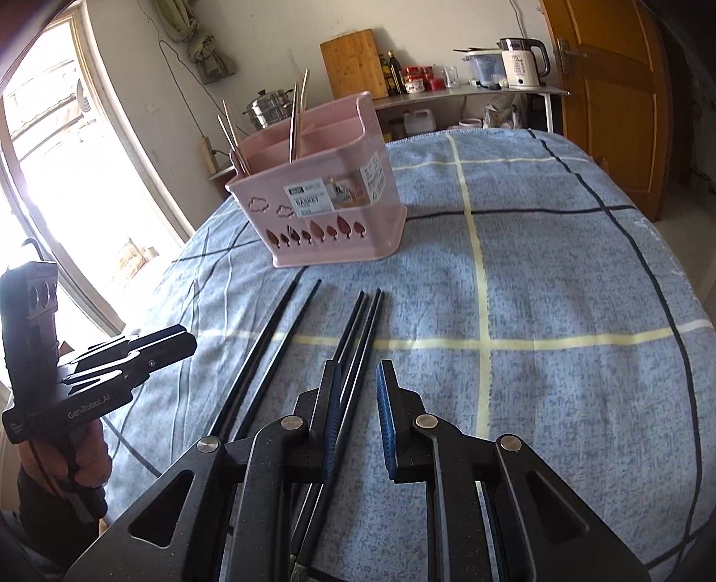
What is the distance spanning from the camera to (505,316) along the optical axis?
0.164m

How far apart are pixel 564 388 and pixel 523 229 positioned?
0.496ft

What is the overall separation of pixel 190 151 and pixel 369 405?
1607 mm

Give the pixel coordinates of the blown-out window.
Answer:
[67, 188]

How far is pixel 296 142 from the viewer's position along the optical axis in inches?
8.70

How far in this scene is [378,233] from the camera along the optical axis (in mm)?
240

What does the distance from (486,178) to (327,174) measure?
0.691ft

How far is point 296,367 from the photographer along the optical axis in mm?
195

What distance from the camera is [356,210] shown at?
222 millimetres

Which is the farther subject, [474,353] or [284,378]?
[284,378]

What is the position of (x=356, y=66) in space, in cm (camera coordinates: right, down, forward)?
(0.5, -124.6, 106.8)

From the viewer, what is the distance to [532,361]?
0.137m

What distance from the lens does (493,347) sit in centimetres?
15.3

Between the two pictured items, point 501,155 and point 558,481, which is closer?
point 558,481

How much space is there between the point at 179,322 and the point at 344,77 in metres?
1.511

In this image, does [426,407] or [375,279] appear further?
[375,279]

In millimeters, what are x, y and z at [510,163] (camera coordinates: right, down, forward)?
(217, -193, 307)

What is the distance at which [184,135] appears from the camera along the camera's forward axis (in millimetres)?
1080
